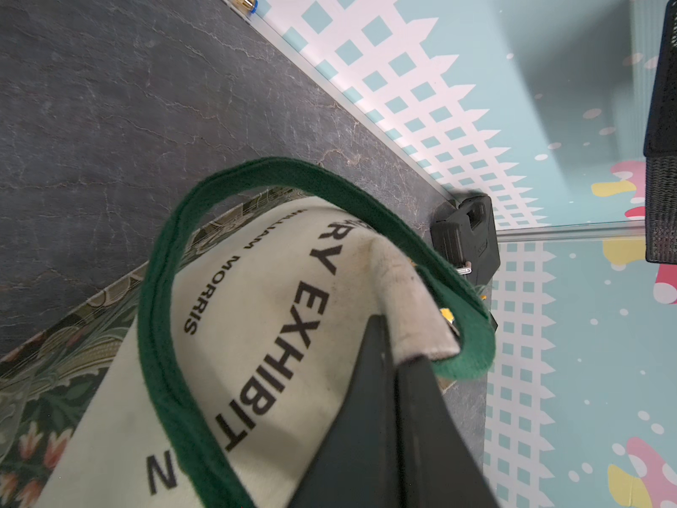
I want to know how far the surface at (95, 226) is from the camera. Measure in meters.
0.228 m.
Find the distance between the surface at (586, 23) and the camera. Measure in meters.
0.294 m.
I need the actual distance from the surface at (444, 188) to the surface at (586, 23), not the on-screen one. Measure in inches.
13.2 in.
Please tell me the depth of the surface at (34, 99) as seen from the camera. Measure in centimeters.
20.5 cm.
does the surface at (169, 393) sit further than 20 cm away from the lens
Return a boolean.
False
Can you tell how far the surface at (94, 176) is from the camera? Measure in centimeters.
22.8 cm.
